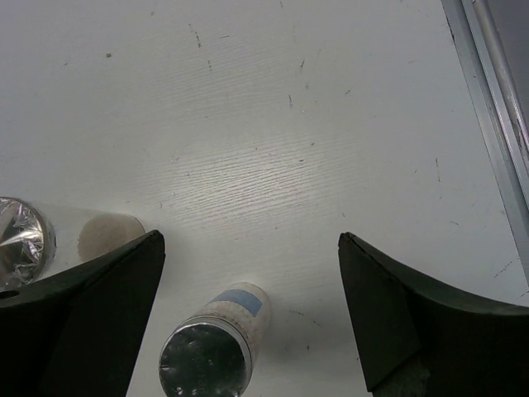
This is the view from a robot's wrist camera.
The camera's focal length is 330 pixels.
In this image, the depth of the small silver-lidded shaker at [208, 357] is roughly 7.7 in.
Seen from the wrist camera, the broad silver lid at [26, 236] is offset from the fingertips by 6.0 in to the left.
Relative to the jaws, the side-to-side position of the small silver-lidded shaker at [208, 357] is 1.1 in to the left.
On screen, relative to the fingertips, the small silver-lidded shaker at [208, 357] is lower.
